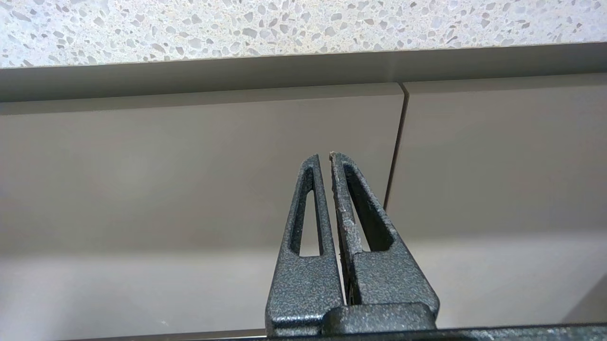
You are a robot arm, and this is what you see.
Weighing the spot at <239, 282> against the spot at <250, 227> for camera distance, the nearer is the spot at <250, 227>.
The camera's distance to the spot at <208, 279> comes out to 365 millimeters.
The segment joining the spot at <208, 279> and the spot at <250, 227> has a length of 102 millimeters.
